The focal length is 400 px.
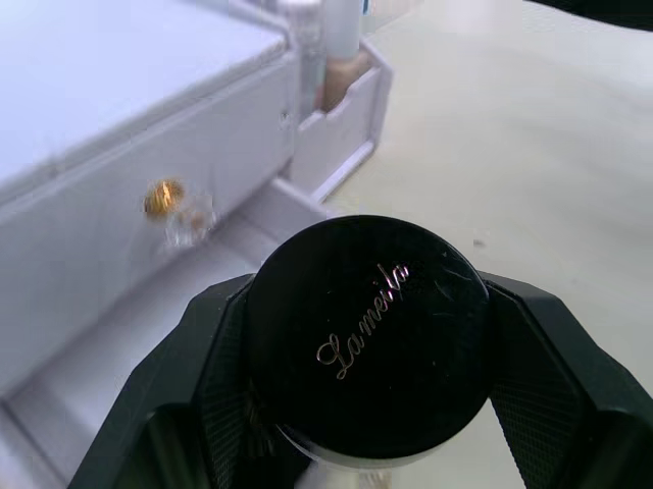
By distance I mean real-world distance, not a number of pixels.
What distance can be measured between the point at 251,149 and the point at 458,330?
101 millimetres

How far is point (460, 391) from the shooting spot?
0.070 metres

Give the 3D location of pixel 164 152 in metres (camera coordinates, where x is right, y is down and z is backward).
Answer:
(-0.045, -0.026, -0.113)

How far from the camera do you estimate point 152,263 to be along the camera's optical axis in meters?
0.125

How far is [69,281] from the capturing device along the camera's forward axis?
0.103m

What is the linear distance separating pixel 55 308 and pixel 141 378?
59 millimetres

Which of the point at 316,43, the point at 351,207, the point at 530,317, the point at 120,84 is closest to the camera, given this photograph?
the point at 530,317

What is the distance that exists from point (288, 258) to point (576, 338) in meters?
0.053

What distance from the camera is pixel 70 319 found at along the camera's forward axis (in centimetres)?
10.8

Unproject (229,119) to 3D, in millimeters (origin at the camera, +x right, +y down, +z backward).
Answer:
(-31, -40, -130)

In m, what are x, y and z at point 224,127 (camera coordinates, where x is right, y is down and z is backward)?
(-0.032, -0.037, -0.129)

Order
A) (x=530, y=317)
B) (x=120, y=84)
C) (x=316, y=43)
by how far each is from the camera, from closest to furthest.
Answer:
(x=530, y=317) < (x=120, y=84) < (x=316, y=43)

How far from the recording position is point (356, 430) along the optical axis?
69 mm

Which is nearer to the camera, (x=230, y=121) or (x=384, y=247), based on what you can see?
(x=384, y=247)

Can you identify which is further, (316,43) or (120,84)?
(316,43)

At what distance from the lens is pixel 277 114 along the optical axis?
0.151 m

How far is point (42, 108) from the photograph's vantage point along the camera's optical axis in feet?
0.388

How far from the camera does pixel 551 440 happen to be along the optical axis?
0.062 m

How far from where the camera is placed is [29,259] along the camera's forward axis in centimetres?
9.2

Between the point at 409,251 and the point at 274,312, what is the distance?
2.9cm

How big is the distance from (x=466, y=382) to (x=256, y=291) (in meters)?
0.042

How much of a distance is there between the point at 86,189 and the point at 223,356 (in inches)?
2.46

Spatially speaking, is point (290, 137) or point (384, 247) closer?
point (384, 247)
